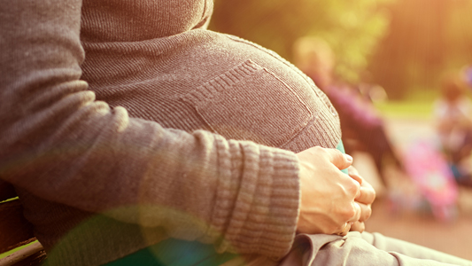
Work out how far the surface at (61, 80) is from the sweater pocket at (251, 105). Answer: approx. 18.8 centimetres
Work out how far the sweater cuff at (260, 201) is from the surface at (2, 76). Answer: approx. 26.9 centimetres
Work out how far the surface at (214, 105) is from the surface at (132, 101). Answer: approx. 8.4 centimetres
